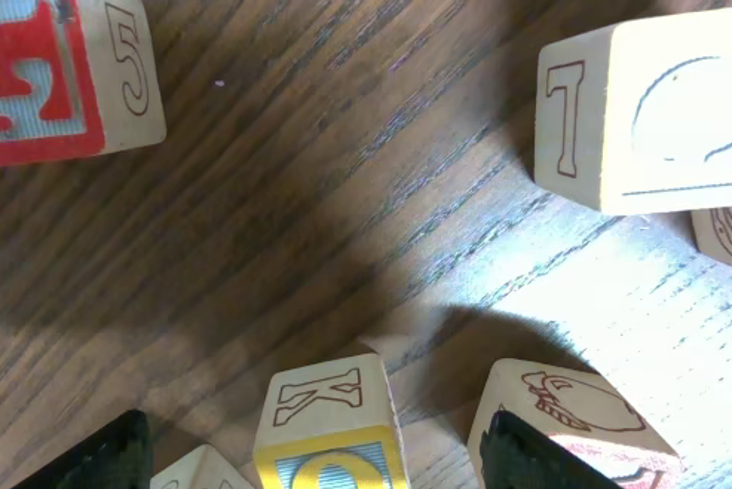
Prompt: Counting objects from the left edge of the photo, would the red-lettered cube near (34, 66) be counted before the skewed yellow cube near (328, 445)?
Response: yes

Prompt: Viewed from the camera, which direction does the skewed yellow cube near (328, 445) move if it trades places with the red-lettered cube near (34, 66): right or left?
Response: left

